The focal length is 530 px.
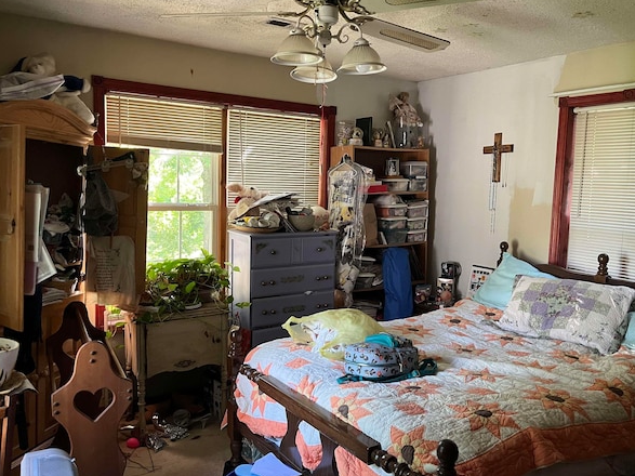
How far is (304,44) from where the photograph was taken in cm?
217

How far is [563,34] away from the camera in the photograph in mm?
3101

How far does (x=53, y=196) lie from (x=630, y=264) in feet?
11.8

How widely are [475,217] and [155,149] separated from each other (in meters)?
2.52

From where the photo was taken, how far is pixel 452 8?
8.75ft

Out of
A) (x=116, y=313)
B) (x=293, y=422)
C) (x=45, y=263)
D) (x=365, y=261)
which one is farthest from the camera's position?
(x=365, y=261)

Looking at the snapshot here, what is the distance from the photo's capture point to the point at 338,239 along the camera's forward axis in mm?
4061

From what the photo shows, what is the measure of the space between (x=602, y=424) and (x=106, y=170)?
284cm

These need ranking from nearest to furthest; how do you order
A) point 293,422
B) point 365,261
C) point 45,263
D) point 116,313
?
point 293,422, point 45,263, point 116,313, point 365,261

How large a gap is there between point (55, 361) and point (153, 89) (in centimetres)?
179

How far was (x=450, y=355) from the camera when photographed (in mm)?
2647

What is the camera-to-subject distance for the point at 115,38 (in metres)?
3.35

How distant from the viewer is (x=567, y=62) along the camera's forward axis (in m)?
3.58

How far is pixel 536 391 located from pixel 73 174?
2.80 m

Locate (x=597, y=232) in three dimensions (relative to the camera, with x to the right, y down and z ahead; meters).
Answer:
(1.89, -0.04, 3.52)

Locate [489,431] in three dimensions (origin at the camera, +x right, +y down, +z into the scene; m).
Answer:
(0.59, 0.66, 1.81)

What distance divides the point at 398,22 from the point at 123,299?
2267 mm

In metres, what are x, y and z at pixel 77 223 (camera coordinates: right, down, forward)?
(-1.39, -0.09, 3.09)

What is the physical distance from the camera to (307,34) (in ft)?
7.71

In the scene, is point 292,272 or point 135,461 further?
point 292,272

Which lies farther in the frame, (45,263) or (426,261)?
(426,261)

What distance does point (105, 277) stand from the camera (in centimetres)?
318
